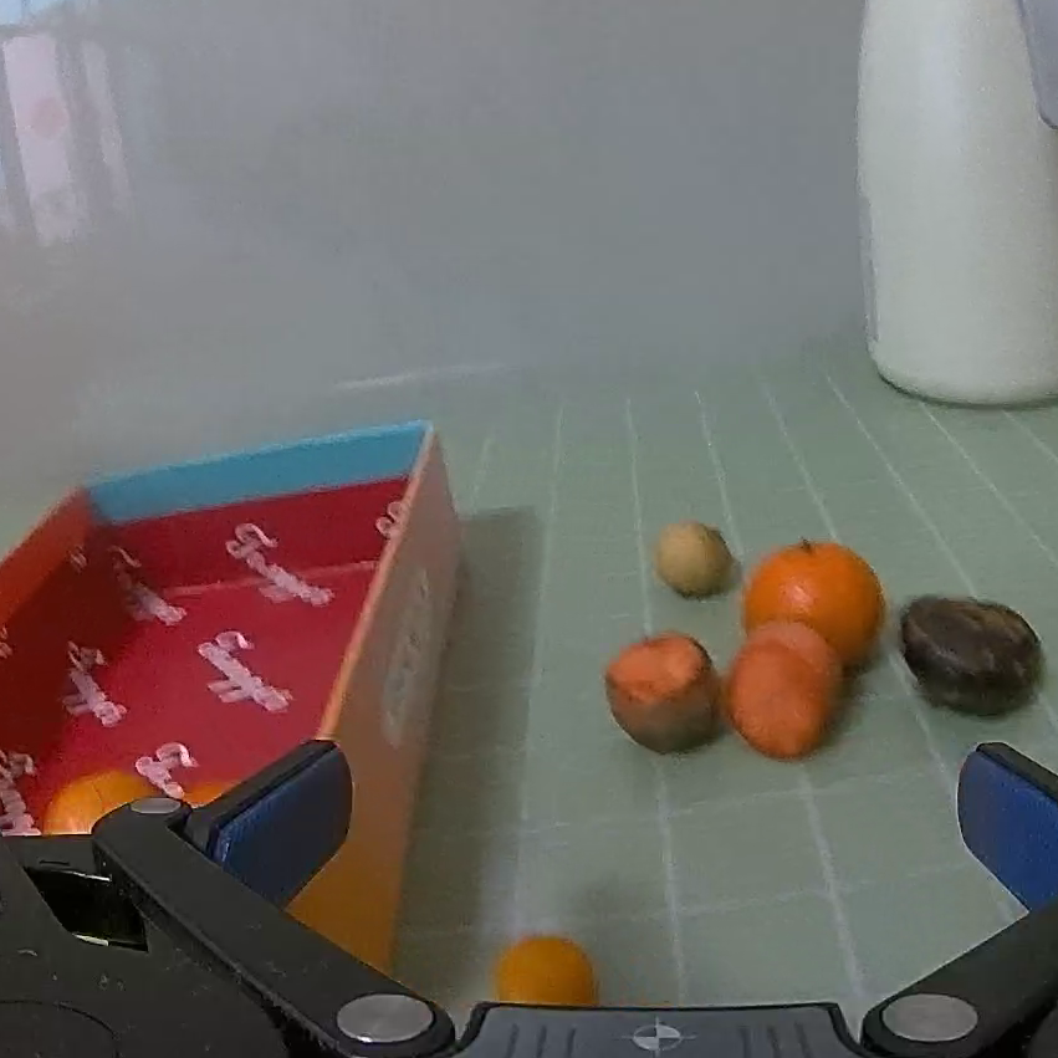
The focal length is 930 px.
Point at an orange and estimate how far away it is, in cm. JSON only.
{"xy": [812, 602], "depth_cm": 26.6}
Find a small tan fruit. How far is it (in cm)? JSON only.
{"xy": [694, 558], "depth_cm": 32.3}
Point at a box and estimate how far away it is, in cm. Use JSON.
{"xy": [399, 664], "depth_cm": 25.5}
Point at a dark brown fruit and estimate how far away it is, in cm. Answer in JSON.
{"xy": [971, 652], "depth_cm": 24.4}
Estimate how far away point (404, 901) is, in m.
0.219
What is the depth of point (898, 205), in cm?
43.1
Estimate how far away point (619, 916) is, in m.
0.209
